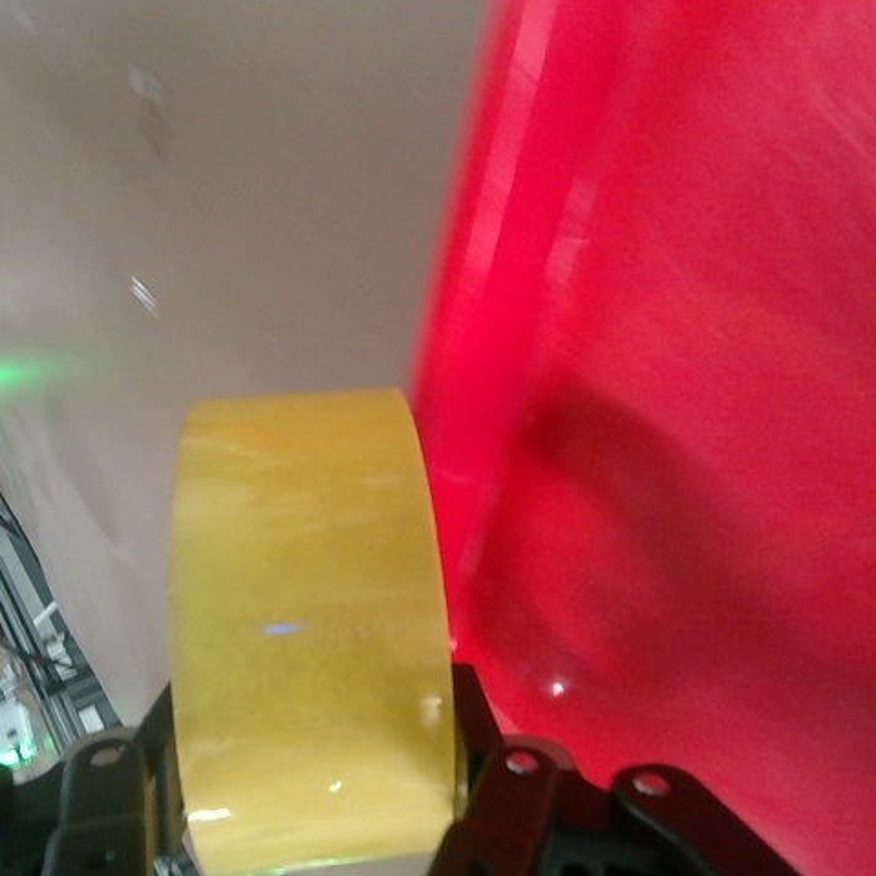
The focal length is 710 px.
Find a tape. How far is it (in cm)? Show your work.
Location: (313, 697)
Endpoints: (173, 641), (445, 622)
Span in pixels = √((445 − 173)² + (641 − 622)²) = 273 px
Real span ≈ 4.7 cm
Distance from the camera = focal length × real span ÷ span in pixels = 710 × 4.7 ÷ 273 = 12.2 cm
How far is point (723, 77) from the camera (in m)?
0.16
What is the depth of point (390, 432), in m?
0.14
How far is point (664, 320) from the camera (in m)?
0.19
